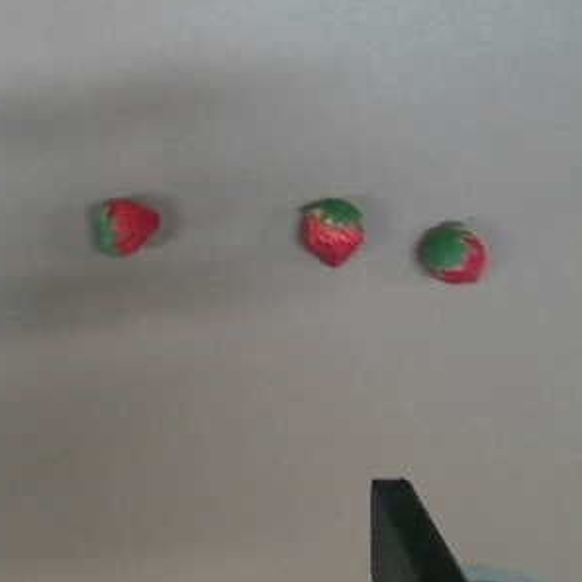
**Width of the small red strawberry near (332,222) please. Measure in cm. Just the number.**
3.1

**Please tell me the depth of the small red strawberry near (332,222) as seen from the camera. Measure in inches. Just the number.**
15.8

